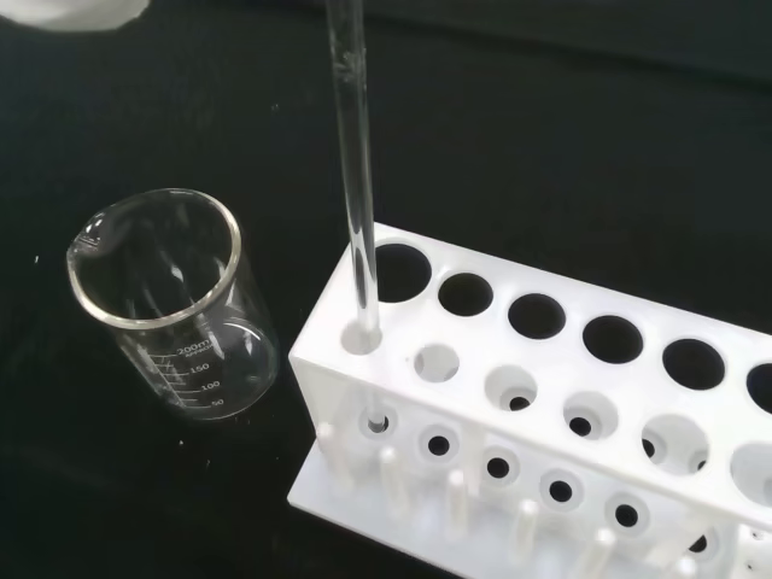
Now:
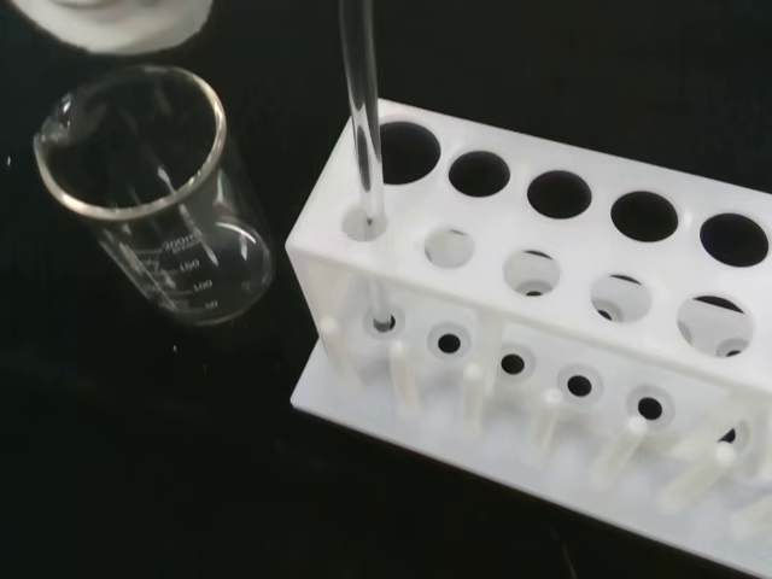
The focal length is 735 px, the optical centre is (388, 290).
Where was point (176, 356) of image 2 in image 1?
[182, 452]
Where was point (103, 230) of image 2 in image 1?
[123, 335]
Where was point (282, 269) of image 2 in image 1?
[286, 371]
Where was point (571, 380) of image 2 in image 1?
[553, 485]
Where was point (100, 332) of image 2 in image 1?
[112, 425]
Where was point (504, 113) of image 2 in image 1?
[495, 229]
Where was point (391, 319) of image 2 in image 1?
[385, 420]
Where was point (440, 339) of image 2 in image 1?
[431, 441]
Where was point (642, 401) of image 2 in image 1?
[619, 507]
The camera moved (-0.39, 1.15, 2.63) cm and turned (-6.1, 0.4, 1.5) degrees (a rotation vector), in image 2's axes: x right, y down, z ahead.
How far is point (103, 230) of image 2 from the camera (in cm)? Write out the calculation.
Same point in image 1: (123, 335)
Lens distortion: small
Corrected for the turn = (123, 335) rotated by (6.1, -0.4, -1.5) degrees = (118, 264)
Disparity in y = 264 − 230 = 34 px
Pixels from centre = 264 − 290 = -26 px
Depth = (focal length × move down − pixels from centre × move ahead) / disparity = (735 × 1.15 − (-26) × 2.63) / 34 = (845.25 − (-68.38)) / 34 = 913.63 / 34 = 26.9 cm
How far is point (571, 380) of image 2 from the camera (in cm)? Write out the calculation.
Same point in image 1: (553, 485)
Lens distortion: small
Corrected for the turn = (553, 485) rotated by (6.1, -0.4, -1.5) degrees = (548, 399)
Disparity in x = 548 − 571 = -23 px
Pixels from centre = 548 − 388 = 160 px
Depth = (focal length × move right − pixels from centre × move ahead) / disparity = (735 × (-0.39) − 160 × 2.63) / (-23) = (-286.65 − 420.8) / (-23) = -707.45 / (-23) = 30.8 cm
